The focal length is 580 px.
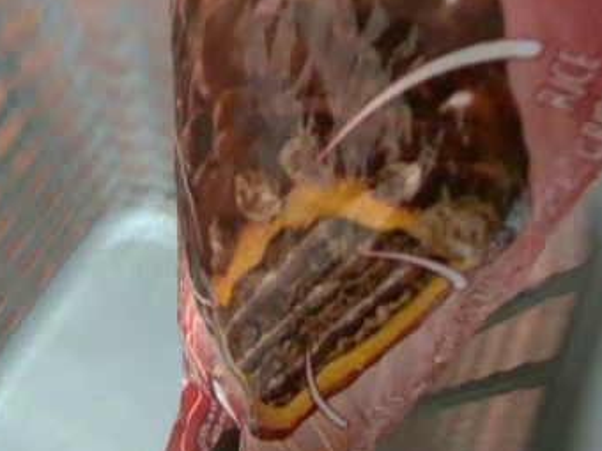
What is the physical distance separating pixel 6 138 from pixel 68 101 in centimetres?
4.3

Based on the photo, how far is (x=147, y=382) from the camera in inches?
14.65

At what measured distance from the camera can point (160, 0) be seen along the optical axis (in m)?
0.260

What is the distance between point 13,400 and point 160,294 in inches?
4.61

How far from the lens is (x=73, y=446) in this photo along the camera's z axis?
1.150ft

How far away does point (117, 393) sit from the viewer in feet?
1.204

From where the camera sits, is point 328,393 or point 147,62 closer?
point 328,393

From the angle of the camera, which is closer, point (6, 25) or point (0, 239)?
point (6, 25)

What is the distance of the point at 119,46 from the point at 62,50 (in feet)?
0.092

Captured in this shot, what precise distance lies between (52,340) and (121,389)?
59mm

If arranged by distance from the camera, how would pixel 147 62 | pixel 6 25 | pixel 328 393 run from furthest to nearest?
pixel 147 62 → pixel 6 25 → pixel 328 393

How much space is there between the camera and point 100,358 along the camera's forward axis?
0.374 metres

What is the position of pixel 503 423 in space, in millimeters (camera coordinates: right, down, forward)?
(148, 146, 422)

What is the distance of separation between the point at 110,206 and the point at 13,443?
6.67 inches

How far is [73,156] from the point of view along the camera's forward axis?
34.3 cm

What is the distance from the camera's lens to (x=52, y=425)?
0.354m

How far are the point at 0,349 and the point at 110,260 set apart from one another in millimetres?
93

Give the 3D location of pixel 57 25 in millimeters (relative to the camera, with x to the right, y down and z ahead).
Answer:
(-118, -96, 275)

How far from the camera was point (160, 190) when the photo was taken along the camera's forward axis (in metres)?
0.403

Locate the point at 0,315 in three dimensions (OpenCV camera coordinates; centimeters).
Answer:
(-18.7, 5.6, 34.4)

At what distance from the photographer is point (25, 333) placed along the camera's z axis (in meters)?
0.369

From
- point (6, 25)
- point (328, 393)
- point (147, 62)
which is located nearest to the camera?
point (328, 393)
